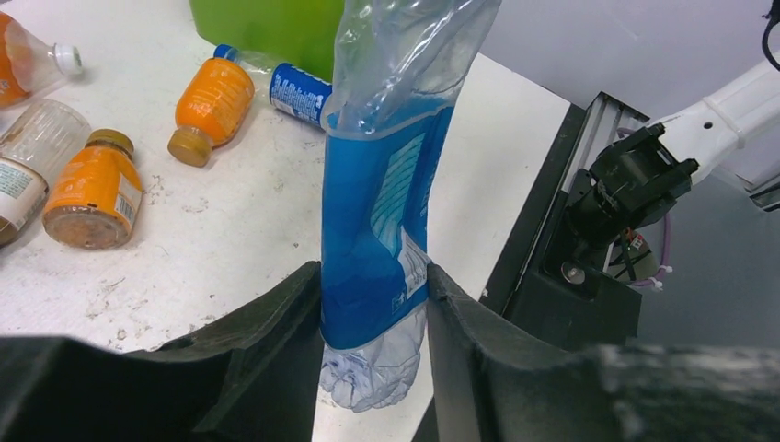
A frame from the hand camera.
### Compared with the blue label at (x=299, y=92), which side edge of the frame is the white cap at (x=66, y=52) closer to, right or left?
left

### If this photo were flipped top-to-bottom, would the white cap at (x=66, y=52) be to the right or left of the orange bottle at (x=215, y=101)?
left

